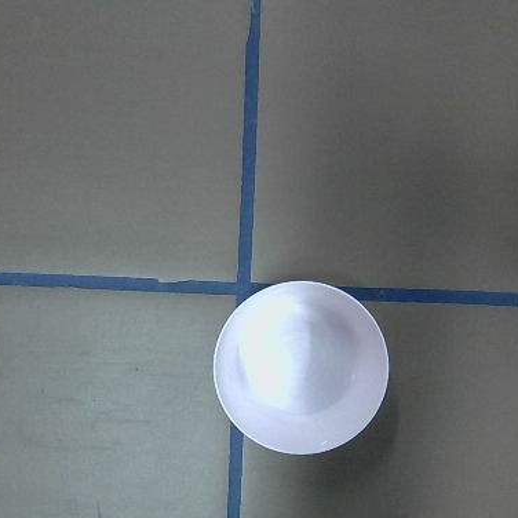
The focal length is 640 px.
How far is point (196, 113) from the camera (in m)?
0.457
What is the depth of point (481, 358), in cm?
46.6
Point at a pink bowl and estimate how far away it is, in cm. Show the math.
Pixel: (301, 364)
Endpoints: (214, 368), (389, 368)
Size in pixels = 389 - 214 = 175 px
True size ≈ 12.1 cm
Depth = focal length × true size / size in pixels = 640 × 12.1 / 175 = 44.3 cm
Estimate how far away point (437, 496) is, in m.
0.479
